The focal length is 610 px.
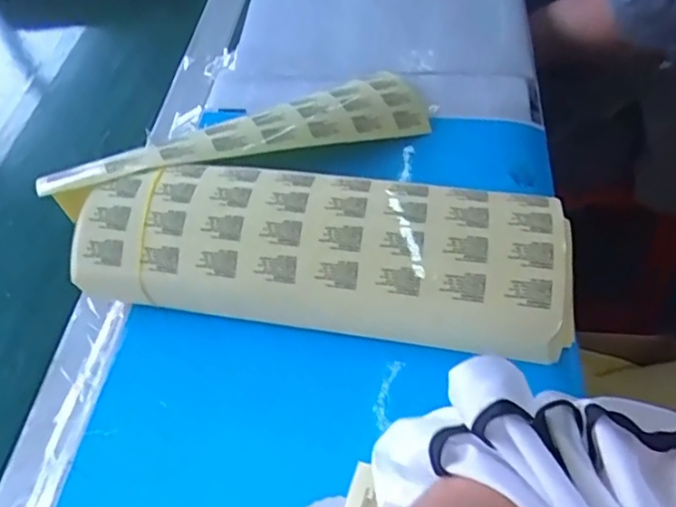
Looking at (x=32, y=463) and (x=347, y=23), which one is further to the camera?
(x=347, y=23)

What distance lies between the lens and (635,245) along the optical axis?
1329 millimetres

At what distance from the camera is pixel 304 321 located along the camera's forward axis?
1.267 ft

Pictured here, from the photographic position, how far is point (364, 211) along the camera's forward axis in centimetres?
37.4

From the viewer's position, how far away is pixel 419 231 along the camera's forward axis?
36.6 cm

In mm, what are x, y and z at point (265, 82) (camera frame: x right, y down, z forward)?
(-67, -158, 565)

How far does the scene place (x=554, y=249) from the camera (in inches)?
13.99

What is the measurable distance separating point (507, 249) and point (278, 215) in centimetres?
13.9

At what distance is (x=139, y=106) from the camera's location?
56.5 centimetres

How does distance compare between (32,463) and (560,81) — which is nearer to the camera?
(32,463)

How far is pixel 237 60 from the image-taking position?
58.9 cm

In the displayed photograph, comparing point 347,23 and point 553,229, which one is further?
point 347,23

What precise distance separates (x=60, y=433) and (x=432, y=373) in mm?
230

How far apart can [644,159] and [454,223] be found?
0.67 m

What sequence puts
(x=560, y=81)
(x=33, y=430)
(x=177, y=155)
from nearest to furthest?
(x=33, y=430) < (x=177, y=155) < (x=560, y=81)

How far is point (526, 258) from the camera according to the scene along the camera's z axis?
1.166 feet

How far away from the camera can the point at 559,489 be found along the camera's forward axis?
0.685 feet

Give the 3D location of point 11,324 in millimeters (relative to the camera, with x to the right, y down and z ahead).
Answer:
(-231, 50, 432)

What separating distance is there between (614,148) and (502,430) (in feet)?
2.44

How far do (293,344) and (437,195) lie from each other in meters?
0.13

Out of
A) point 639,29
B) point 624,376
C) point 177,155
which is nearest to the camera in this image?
point 177,155

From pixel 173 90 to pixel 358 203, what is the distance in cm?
29.0

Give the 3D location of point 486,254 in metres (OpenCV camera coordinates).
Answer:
(0.087, 0.001, 0.357)
